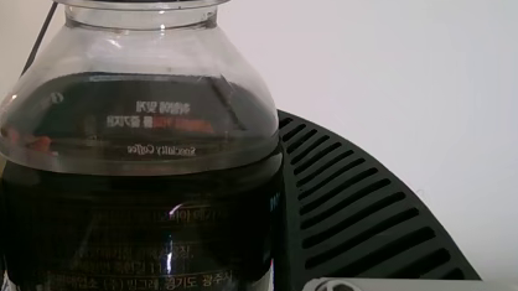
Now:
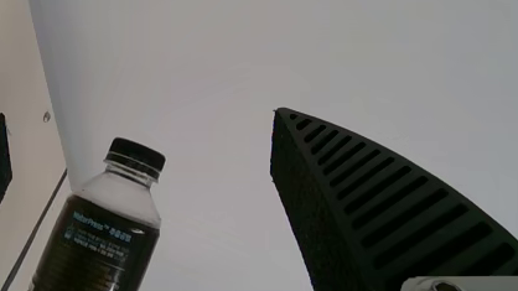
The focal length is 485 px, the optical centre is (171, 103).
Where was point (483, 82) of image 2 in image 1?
out of view
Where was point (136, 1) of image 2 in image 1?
out of view
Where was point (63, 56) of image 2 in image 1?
out of view
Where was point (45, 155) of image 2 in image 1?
out of view
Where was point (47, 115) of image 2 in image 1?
out of view
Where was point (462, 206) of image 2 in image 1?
on the gripper
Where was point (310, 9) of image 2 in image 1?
out of view
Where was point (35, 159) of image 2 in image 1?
out of view
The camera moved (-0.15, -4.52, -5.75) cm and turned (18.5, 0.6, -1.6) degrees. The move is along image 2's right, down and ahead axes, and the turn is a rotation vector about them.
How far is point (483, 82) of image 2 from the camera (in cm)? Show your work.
Same point in image 1: out of view, so can't triangulate
Depth by eye ≈ 46.7 cm
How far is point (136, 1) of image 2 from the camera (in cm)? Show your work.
Same point in image 1: out of view, so can't triangulate
Depth by eye ≈ 53.0 cm
